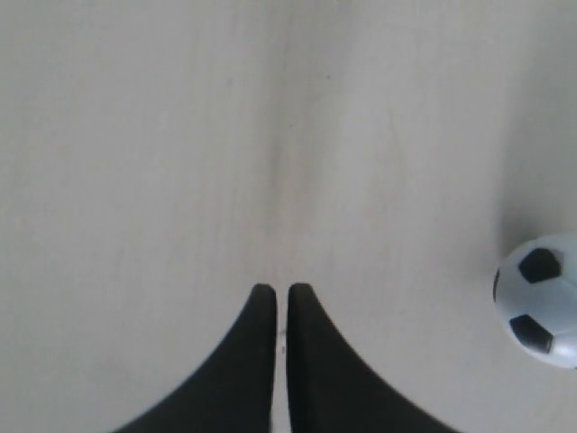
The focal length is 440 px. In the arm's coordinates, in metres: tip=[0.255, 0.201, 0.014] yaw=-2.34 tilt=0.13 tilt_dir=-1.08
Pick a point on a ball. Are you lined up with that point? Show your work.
Ball: at (535, 279)
Going straight down, the gripper lands at: (282, 286)
Gap right in the picture ≈ 0.062 m
Gap up in the picture ≈ 0.015 m
Picture right, in the arm's axes = (cos(yaw), sin(yaw)) = (cos(-2.34), sin(-2.34)) = (-0.696, -0.718)
Picture up, in the arm's axes = (-sin(yaw), cos(yaw)) = (0.718, -0.696)
Move = gap right × picture right + gap up × picture up = 0.062 × (-0.696, -0.718) + 0.015 × (0.718, -0.696) = (-0.032, -0.055) m
Goal = tip + move = (0.255, 0.201) + (-0.032, -0.055) = (0.223, 0.146) m
Length of the move = √((-0.032)² + (-0.055)²) = 0.064 m
Lined up (within 0.02 m)? 0.064 ≥ 0.02, so no
